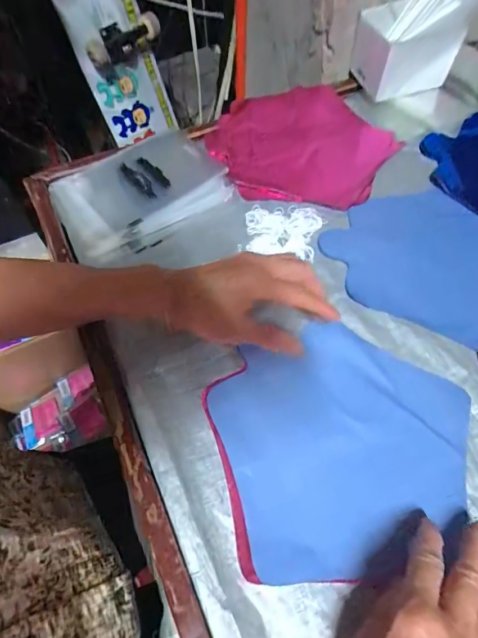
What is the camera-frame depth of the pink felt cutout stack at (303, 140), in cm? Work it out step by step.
Edges: (204, 144), (402, 144)
Physical span across the line of sight ≈ 28.2 cm
Span in pixels = 402 - 204 = 198 px
Focal length ≈ 400 px
Depth = focal length * physical span / span in pixels = 400 * 28.2 / 198 = 57.0 cm
